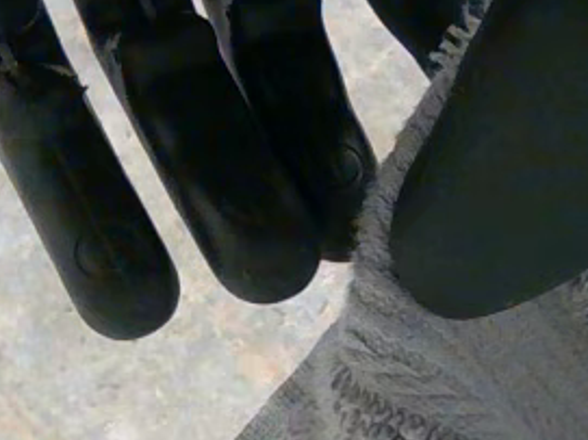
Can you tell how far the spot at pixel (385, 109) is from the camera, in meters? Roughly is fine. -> I'd estimate 0.63 meters.
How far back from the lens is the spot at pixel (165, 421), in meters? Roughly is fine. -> The spot at pixel (165, 421) sits about 0.61 meters away.
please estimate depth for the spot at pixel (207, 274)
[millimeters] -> That's 615 millimeters.
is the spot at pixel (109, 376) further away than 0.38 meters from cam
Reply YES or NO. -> YES
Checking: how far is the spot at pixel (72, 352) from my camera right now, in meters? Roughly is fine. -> About 0.61 meters from the camera.
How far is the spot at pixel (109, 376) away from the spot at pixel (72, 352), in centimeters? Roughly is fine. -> Estimated: 3 centimeters.
